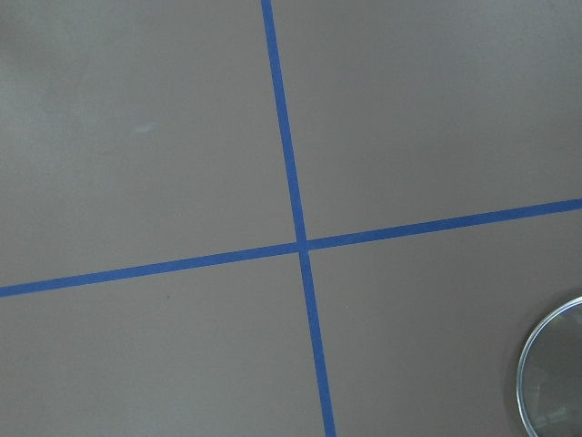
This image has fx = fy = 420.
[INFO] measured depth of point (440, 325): 40.6 centimetres
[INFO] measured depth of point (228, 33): 43.6 centimetres
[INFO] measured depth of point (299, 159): 42.4 centimetres
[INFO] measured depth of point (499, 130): 41.3 centimetres
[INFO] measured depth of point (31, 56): 44.8 centimetres
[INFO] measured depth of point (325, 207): 41.9 centimetres
